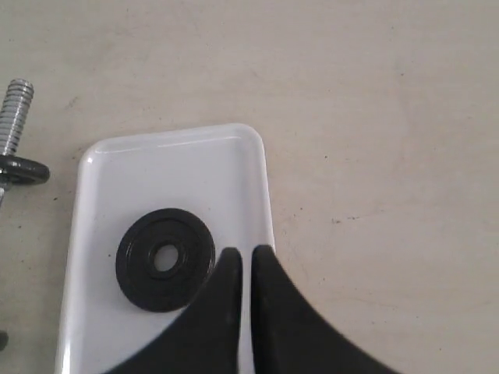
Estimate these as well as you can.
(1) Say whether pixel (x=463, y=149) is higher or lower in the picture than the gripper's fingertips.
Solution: higher
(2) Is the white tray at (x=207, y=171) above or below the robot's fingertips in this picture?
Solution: above
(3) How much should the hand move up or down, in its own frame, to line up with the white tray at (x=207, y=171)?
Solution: down by 0.069 metres
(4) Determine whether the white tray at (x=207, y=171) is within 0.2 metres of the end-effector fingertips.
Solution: nope
